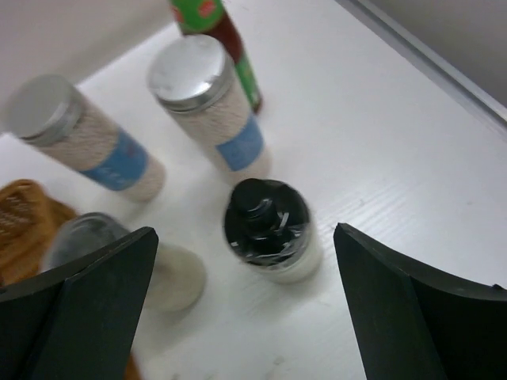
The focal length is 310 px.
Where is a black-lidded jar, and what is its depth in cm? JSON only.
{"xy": [268, 227], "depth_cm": 18.5}
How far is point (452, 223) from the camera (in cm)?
27.2
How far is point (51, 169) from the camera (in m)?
0.413
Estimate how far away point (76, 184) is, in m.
0.392
